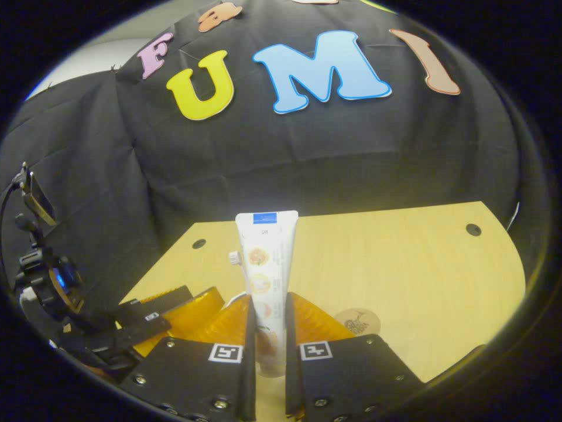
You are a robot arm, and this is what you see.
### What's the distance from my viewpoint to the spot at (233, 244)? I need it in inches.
21.1 inches

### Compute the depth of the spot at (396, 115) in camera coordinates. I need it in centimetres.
37.7 centimetres

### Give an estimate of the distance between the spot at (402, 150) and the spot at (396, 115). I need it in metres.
0.112 metres

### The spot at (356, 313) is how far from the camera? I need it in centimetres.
24.9 centimetres

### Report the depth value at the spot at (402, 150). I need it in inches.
16.6 inches

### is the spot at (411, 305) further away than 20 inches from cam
no

